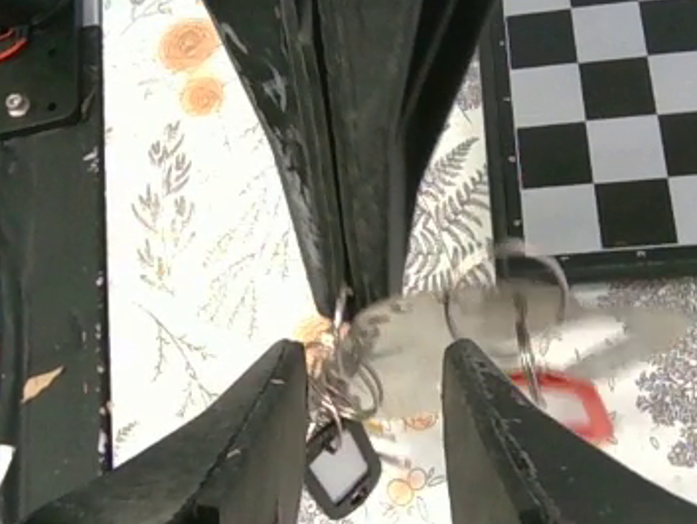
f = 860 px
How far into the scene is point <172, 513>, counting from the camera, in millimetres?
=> The camera is 76 mm from point <172, 513>.
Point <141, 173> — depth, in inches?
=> Roughly 19.4 in.
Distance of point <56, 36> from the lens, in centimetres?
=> Approximately 53.5 cm.
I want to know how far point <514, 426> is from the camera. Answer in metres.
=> I'd estimate 0.101 m.
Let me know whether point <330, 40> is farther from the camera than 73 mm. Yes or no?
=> Yes
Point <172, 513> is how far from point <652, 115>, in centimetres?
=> My estimate is 40.0 cm.
